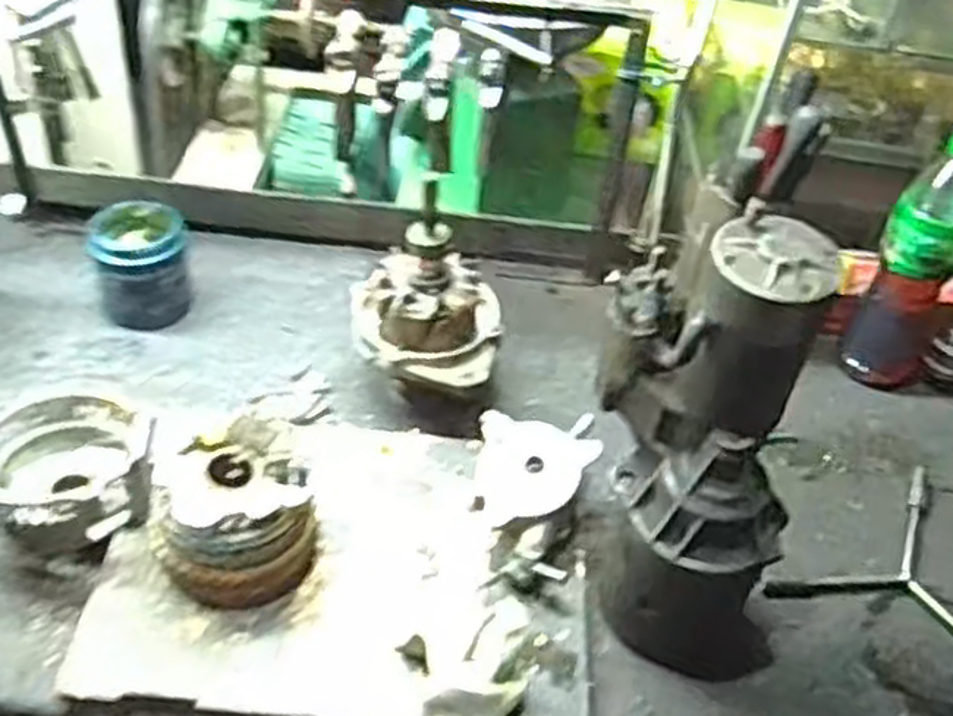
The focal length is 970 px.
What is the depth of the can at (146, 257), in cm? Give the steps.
Edges: (139, 200), (139, 330)
Physical span ≈ 13.6 cm
Apparent span = 330 − 200 = 130 px
Distance = focal length × physical span ÷ apparent span = 970 × 13.6 ÷ 130 = 101.5 cm
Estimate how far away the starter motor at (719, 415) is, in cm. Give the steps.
Edges: (758, 210), (663, 666)
Physical span ≈ 33.1 cm
Apparent span = √((758 − 663)² + (666 − 210)²) = 466 px
Distance = focal length × physical span ÷ apparent span = 970 × 33.1 ÷ 466 = 68.9 cm
